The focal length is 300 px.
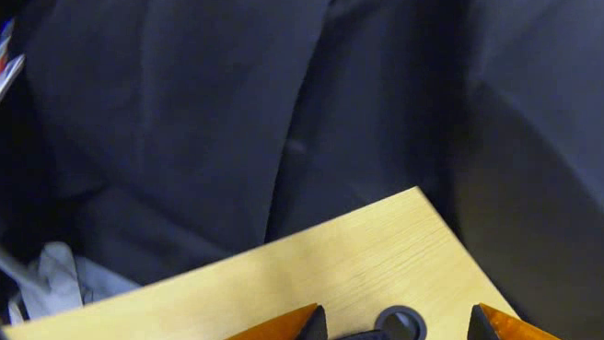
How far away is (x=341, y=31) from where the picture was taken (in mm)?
374

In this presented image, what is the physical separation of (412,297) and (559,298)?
177 millimetres

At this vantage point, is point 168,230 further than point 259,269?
Yes

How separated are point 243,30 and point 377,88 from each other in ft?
0.734

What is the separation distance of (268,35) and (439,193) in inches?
13.50

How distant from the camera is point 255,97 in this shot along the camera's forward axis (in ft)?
1.496

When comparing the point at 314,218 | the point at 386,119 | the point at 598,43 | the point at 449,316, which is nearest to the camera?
the point at 598,43

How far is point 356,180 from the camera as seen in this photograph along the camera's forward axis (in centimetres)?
50.2

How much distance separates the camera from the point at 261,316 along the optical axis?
0.217 metres

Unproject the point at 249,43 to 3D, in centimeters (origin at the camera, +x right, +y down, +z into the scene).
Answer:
(-9.3, -20.7, 40.0)

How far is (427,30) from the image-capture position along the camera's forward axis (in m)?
0.295

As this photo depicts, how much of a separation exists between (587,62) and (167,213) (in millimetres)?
840

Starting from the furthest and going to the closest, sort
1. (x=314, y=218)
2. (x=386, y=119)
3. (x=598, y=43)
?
1. (x=314, y=218)
2. (x=386, y=119)
3. (x=598, y=43)

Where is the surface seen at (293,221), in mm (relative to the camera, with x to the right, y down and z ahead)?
(-22, 126, 642)

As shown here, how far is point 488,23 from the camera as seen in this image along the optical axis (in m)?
0.199

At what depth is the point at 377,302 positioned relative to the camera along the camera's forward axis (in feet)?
0.776

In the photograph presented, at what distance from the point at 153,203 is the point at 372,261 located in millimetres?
626

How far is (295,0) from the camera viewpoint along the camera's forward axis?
35.0 centimetres

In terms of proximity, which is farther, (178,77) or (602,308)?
(178,77)

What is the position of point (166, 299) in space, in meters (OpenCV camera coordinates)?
(-0.127, 0.115, 0.212)

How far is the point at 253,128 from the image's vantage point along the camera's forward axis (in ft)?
1.624

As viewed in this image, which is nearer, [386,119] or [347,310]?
[347,310]

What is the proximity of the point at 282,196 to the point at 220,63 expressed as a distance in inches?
12.92
